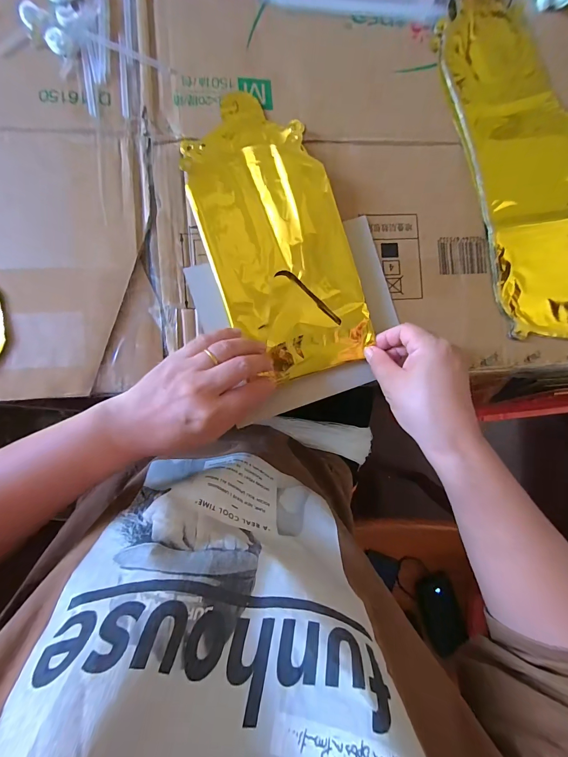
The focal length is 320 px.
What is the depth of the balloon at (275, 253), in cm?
30.7
